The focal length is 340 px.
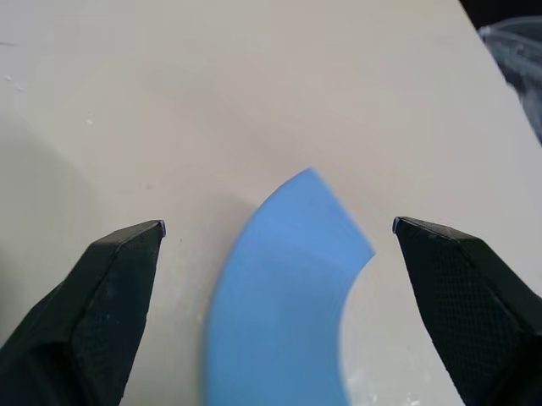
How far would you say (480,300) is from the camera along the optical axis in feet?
0.21

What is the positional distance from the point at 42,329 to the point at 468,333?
0.265 feet

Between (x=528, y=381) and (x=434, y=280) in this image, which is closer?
(x=528, y=381)

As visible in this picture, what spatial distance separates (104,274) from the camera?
0.214 feet

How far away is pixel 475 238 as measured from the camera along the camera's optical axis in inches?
2.96

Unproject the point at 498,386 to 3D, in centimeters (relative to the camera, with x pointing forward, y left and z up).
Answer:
(6.1, -4.3, -3.4)

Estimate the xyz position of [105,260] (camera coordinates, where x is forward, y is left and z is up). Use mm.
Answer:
(68, 33, -12)

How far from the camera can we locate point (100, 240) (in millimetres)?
76

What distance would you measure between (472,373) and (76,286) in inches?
3.15

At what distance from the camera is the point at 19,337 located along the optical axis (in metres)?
0.06

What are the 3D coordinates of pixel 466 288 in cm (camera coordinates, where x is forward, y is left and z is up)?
(6.9, -4.1, -1.8)

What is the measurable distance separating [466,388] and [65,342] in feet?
0.25

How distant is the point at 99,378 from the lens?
0.06 meters

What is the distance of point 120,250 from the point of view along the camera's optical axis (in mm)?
72

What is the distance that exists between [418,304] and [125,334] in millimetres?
74

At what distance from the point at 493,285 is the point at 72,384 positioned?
0.08 meters

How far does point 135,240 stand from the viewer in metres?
0.08

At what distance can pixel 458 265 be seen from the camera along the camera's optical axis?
0.07 metres

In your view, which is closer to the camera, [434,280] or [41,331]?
[41,331]
